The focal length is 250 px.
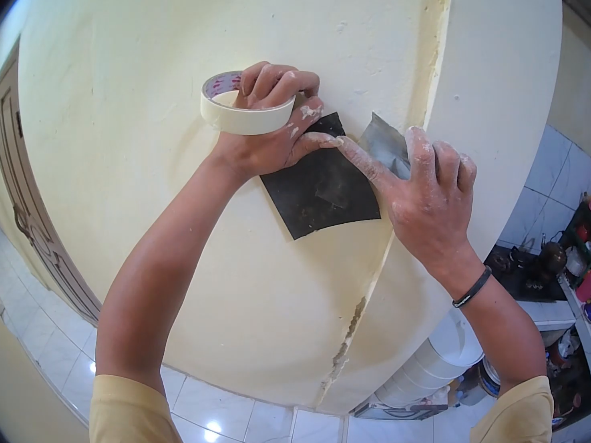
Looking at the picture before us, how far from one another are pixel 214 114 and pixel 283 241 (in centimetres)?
21.7

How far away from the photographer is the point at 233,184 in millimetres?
252

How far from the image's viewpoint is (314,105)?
206 mm

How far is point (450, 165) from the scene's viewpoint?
160 mm

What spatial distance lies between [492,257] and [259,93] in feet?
3.926

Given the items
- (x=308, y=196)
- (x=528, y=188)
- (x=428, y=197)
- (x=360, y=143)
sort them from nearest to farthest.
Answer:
(x=428, y=197) < (x=360, y=143) < (x=308, y=196) < (x=528, y=188)

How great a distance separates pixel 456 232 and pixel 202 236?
0.247 meters

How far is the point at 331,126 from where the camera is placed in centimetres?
22.2

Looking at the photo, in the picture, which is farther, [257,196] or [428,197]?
[257,196]

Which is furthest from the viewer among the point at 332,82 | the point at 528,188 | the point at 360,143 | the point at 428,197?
the point at 528,188

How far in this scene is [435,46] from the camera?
16.4 centimetres

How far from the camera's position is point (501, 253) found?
92.3 centimetres

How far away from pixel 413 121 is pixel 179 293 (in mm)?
290

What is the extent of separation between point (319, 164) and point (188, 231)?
15.4 centimetres

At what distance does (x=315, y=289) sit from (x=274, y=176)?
204 mm

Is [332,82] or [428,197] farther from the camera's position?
[332,82]

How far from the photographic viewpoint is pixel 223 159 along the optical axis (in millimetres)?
239

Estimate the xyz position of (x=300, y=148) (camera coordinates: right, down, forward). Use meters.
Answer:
(0.004, -0.070, 0.230)

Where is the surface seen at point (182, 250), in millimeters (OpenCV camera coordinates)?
(-105, 26, 210)

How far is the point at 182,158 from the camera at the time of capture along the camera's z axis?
0.303 m

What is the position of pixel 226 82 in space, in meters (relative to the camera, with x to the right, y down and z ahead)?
(-0.070, -0.135, 0.207)

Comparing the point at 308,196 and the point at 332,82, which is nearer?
the point at 332,82

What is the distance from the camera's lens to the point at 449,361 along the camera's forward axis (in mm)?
475
